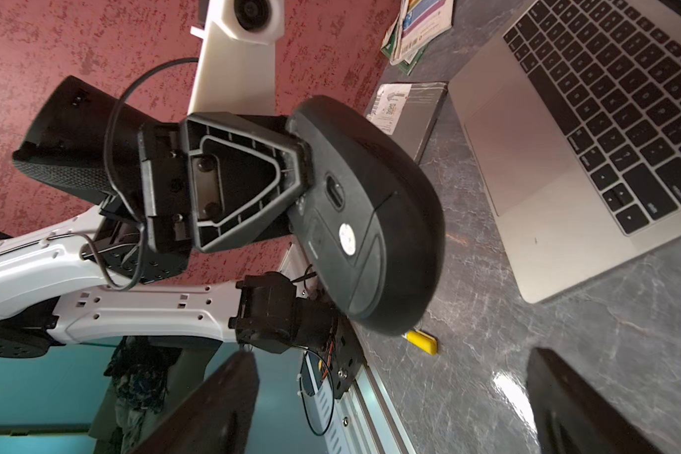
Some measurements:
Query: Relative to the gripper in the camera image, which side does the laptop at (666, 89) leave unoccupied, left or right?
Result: Left.
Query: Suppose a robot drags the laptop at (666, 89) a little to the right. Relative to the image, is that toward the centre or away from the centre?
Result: Away from the centre.
